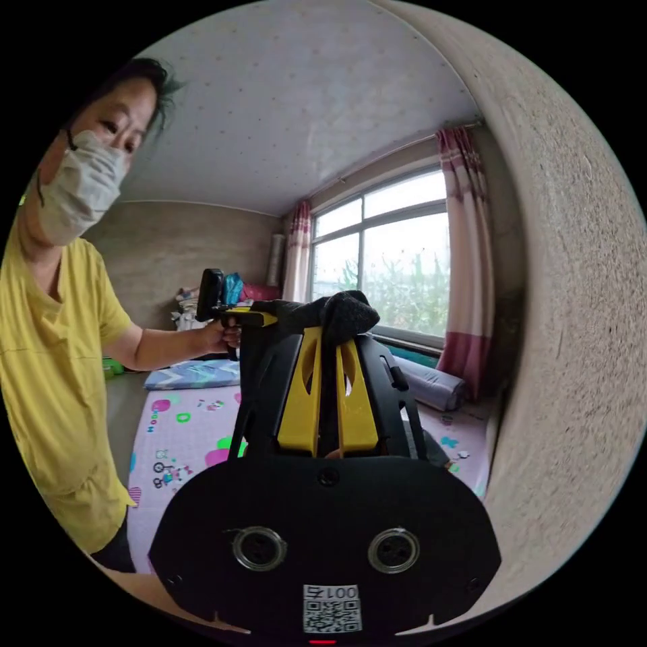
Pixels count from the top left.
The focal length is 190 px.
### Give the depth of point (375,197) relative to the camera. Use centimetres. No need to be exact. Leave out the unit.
203

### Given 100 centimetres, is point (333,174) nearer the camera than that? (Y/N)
N

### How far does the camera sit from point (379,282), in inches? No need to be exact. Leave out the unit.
84

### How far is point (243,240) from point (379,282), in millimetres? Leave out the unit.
2871

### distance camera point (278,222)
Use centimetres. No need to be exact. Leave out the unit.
371

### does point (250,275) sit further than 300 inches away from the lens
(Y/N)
N

